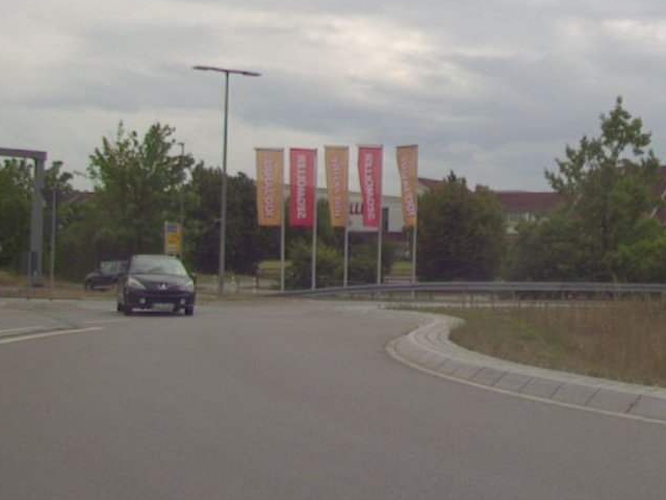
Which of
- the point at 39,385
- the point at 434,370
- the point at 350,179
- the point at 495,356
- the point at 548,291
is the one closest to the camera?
the point at 39,385

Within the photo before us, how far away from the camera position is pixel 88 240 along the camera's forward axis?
67.1 m

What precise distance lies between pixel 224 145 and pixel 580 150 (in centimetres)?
1935

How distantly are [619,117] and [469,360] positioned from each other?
3834 centimetres

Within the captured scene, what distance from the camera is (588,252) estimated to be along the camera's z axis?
49613mm

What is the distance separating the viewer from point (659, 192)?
49359 mm

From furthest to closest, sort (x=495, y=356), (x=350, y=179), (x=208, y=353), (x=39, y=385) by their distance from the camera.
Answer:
1. (x=350, y=179)
2. (x=208, y=353)
3. (x=495, y=356)
4. (x=39, y=385)

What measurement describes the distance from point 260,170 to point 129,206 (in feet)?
49.2

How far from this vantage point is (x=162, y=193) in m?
67.2

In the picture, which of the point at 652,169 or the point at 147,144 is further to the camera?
the point at 147,144

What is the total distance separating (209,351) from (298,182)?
39.2m

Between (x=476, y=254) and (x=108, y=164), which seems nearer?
(x=108, y=164)

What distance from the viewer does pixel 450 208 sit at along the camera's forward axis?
76.9m

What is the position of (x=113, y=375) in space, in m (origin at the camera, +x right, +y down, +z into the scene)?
(-2.59, 1.45, 12.68)

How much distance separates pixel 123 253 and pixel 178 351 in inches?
2144

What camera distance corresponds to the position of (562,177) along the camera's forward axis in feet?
163

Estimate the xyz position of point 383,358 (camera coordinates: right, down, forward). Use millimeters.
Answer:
(725, 1477, 14599)

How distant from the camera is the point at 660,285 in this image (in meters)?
48.8

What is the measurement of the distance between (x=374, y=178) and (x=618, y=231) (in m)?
12.8

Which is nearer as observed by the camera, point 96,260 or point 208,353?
point 208,353

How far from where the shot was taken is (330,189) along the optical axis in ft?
176

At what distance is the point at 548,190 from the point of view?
4981 centimetres

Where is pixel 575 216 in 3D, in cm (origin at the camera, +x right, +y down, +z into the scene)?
(1199, -163, 5036)
